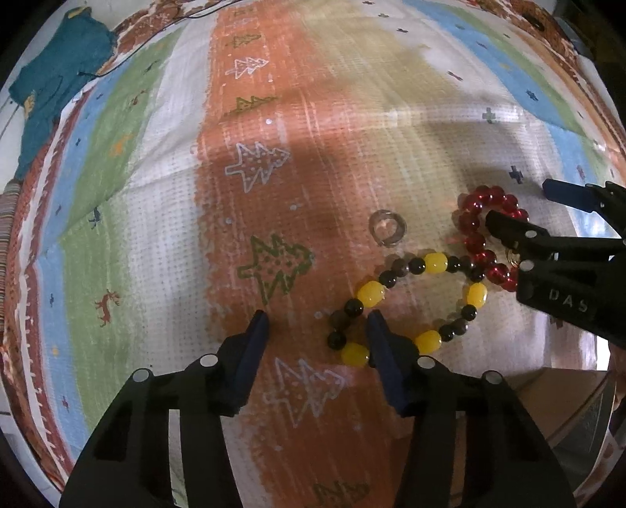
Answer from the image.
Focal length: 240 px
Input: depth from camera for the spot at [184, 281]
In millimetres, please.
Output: 125
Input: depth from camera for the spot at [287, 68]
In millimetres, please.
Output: 165
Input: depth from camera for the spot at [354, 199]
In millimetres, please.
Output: 135
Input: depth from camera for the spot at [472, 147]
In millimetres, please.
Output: 137
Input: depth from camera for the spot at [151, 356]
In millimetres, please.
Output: 114
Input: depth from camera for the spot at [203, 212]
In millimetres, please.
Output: 135
